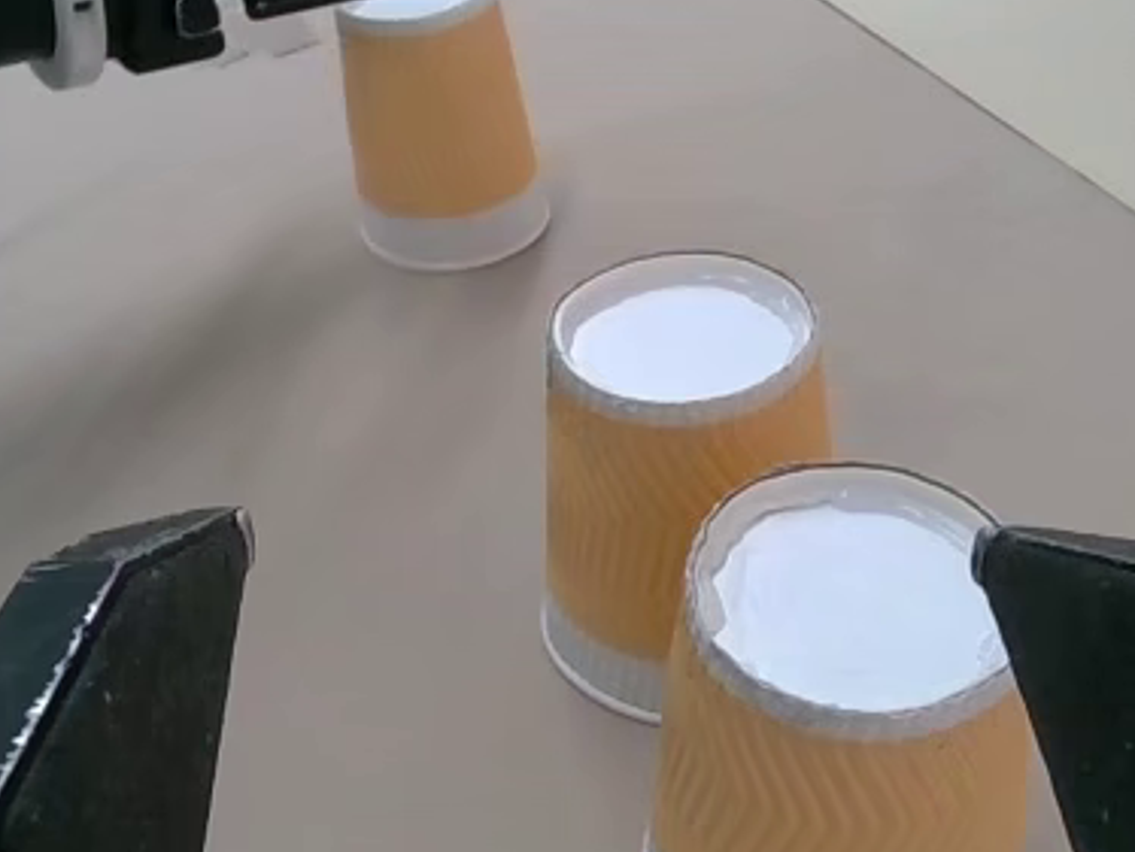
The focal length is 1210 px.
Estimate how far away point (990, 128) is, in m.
0.452
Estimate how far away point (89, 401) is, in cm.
38.0
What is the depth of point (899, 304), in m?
0.374
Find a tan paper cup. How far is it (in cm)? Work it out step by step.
Pixel: (848, 741)
Edge pixels: (664, 730), (1029, 771)
Apparent size = sqrt((1029 - 664)**2 + (771 - 730)**2) = 367 px
Actual size ~ 5.5 cm
Depth = focal length * actual size / apparent size = 1210 * 5.5 / 367 = 18.1 cm
